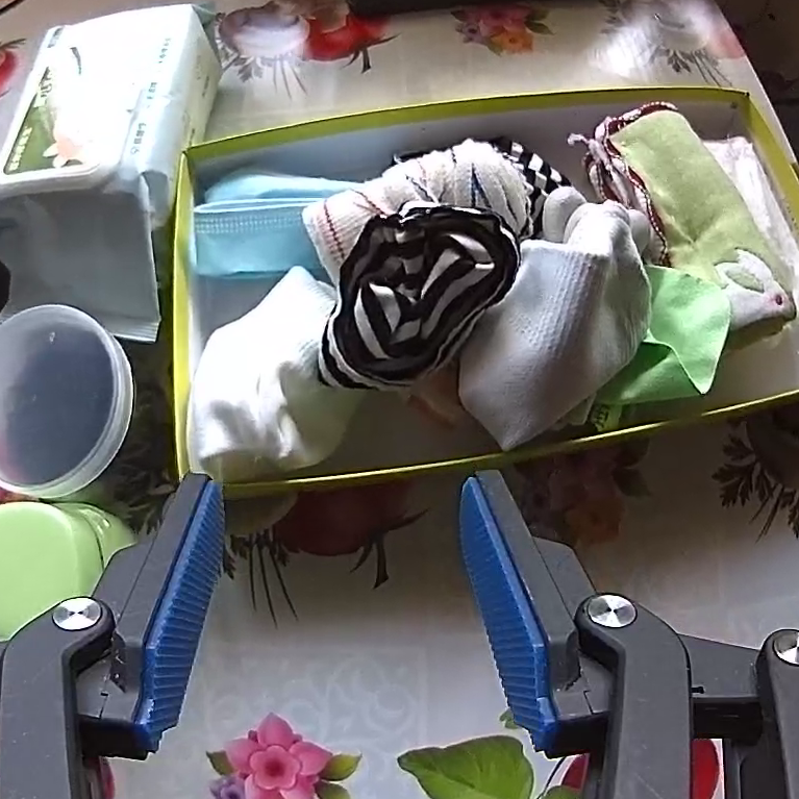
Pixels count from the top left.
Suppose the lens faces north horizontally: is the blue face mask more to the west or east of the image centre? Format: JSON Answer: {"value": "west"}
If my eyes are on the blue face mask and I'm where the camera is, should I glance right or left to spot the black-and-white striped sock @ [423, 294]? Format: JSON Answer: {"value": "right"}
